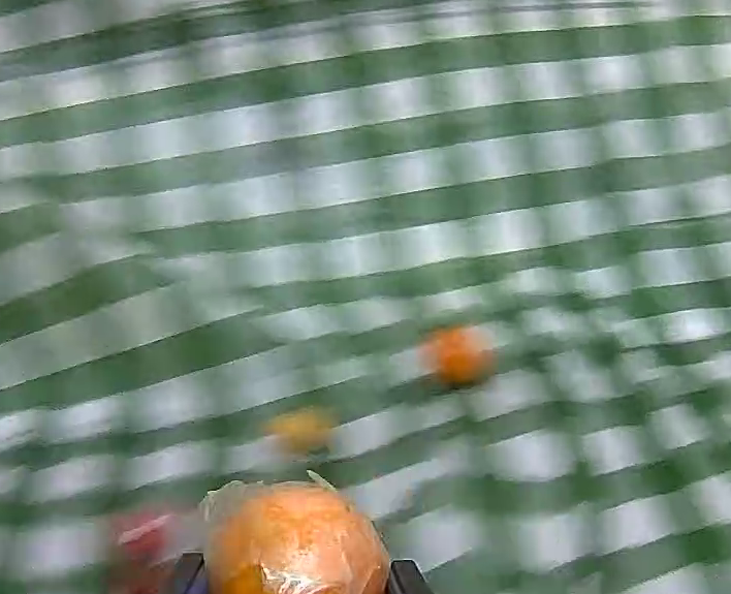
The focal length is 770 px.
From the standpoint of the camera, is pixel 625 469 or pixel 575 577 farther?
pixel 625 469

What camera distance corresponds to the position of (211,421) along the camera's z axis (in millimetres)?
476

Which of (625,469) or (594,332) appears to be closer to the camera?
(625,469)

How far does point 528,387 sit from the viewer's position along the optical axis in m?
0.46

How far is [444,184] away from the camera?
1.978ft

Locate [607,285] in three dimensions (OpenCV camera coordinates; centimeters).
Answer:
(18.3, -1.1, 56.5)

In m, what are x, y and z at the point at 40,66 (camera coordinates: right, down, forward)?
(-0.253, -0.190, 0.559)

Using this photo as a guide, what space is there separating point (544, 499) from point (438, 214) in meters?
0.28

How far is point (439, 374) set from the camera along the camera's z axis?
48.2 cm

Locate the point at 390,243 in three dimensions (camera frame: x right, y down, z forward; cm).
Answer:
(1.9, -4.1, 59.3)

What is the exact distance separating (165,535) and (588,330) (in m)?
0.31

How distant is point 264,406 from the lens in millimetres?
476

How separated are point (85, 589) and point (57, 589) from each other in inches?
0.62

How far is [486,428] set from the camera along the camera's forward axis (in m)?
0.43

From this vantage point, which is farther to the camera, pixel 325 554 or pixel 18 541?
pixel 18 541

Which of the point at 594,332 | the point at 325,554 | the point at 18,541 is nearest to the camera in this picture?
the point at 325,554

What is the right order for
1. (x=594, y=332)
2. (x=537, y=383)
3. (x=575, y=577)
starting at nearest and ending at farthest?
(x=575, y=577), (x=537, y=383), (x=594, y=332)

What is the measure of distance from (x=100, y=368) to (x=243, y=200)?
168 millimetres

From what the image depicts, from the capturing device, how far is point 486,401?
1.507 ft

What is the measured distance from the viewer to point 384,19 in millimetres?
593

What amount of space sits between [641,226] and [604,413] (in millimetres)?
211

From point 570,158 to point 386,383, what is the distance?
0.845 ft

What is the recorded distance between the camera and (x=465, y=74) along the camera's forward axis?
0.60 meters
